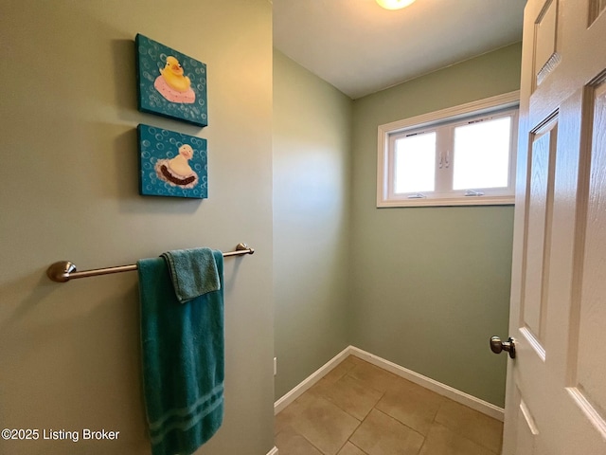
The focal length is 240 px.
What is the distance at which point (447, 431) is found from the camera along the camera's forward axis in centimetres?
149

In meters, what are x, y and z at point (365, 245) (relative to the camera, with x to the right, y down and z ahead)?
(0.57, 0.17, 2.18)

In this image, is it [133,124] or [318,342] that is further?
[318,342]

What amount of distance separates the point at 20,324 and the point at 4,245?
209 mm

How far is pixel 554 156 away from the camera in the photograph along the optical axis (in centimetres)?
57

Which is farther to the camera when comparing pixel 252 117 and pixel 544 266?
pixel 252 117

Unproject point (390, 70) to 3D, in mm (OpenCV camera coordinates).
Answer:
(649, -1161, 1752)

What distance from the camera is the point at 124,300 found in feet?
2.51

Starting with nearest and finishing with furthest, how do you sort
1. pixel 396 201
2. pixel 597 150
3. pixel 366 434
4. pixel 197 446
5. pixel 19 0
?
pixel 597 150 < pixel 19 0 < pixel 197 446 < pixel 366 434 < pixel 396 201

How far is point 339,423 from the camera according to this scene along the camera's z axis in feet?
5.10

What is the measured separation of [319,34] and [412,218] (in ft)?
4.67

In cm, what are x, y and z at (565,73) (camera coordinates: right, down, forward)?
(59, -35, 53)

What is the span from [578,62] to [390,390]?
2121 millimetres

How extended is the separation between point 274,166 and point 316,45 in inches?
31.9

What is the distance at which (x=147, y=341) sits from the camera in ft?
2.45

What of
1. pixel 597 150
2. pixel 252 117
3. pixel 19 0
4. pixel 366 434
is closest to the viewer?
pixel 597 150

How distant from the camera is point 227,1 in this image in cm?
99

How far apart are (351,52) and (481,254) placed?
1623 mm

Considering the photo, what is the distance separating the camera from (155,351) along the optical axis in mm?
763

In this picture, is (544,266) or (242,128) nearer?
(544,266)

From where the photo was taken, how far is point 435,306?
1827mm

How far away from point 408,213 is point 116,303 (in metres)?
1.90

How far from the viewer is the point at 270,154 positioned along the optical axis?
46.6 inches
